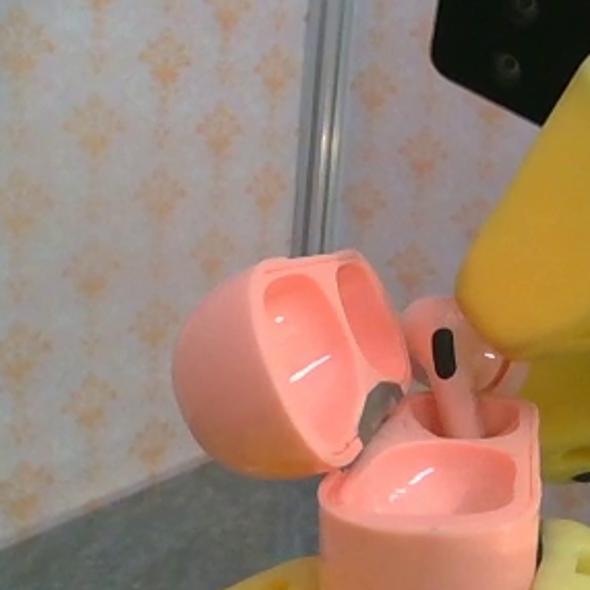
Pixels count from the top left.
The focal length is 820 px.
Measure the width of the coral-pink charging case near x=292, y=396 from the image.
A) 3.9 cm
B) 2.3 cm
B
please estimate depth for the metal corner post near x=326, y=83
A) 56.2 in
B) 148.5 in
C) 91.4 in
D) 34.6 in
D
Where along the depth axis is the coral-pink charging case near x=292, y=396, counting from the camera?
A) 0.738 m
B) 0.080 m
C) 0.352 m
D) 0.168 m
B
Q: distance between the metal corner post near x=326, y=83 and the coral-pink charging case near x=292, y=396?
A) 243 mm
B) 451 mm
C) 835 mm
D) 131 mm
C
